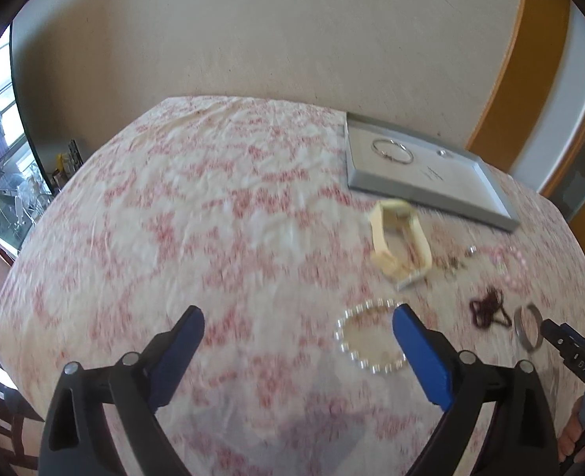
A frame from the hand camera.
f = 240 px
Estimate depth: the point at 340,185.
Around 27.4 centimeters.
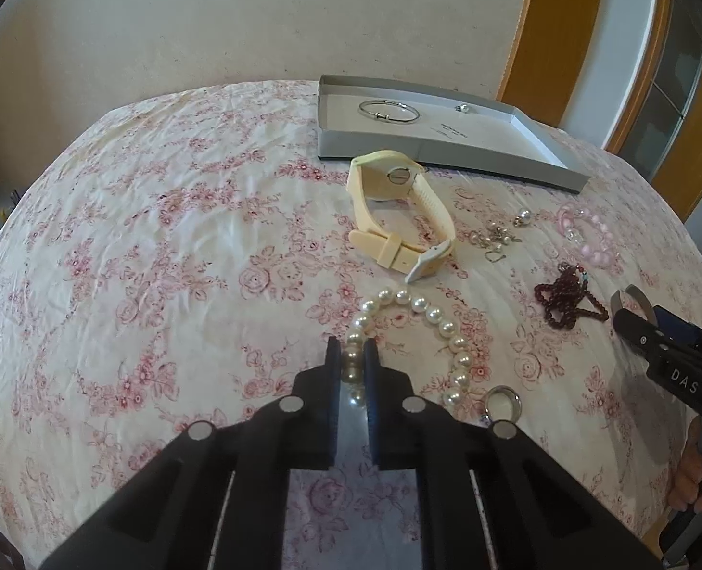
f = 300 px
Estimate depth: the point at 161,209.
Around 17.7 centimeters.
